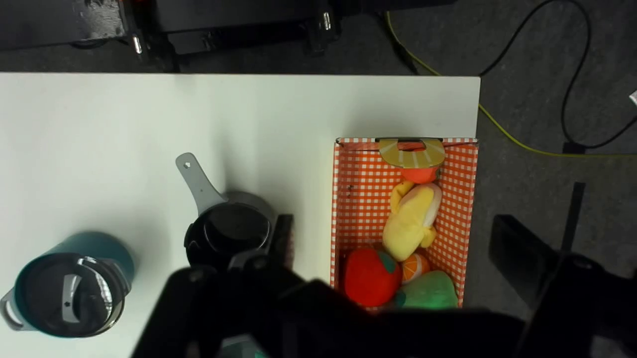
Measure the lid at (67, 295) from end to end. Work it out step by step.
Actual span ~ 12.4 cm
Opposite edges: (16, 295), (124, 295)
Span in pixels = 124 - 16 = 108 px
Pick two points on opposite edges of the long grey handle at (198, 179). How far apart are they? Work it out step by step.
Actual span ~ 7.0 cm
Opposite edges: (185, 153), (212, 206)
Span in pixels = sqrt((212 - 185)**2 + (206 - 153)**2) = 59 px
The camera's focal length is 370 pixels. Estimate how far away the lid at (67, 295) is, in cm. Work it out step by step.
Distance from the camera = focal length * actual span / span in pixels = 370 * 12.4 / 108 = 42.5 cm
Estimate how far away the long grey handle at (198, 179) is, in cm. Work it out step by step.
Distance from the camera = focal length * actual span / span in pixels = 370 * 7.0 / 59 = 43.9 cm
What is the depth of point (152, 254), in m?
0.523
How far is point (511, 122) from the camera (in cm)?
135.9
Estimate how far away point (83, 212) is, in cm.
49.8
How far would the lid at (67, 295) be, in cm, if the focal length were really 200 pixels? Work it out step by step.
Distance from the camera = focal length * actual span / span in pixels = 200 * 12.4 / 108 = 23.0 cm
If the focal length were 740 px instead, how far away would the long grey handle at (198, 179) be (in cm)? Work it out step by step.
Distance from the camera = focal length * actual span / span in pixels = 740 * 7.0 / 59 = 87.8 cm
